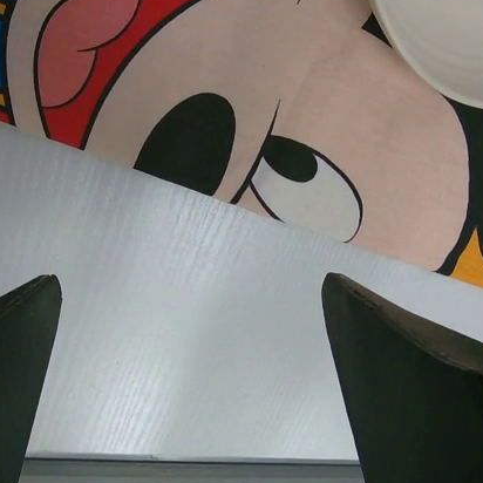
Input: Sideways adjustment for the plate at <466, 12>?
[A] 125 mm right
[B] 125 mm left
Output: [A]
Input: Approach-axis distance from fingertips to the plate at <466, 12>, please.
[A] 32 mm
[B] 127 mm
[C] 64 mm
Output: [B]
